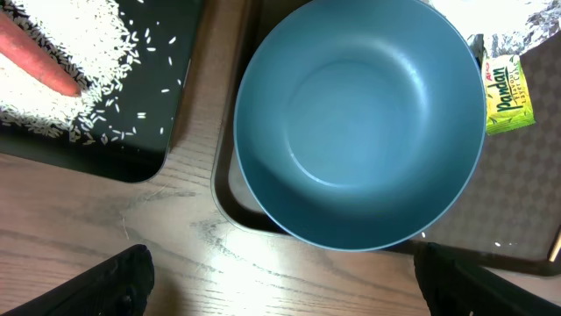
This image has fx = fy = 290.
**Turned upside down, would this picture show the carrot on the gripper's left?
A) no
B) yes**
A)

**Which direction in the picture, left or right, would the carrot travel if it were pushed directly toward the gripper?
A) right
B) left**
A)

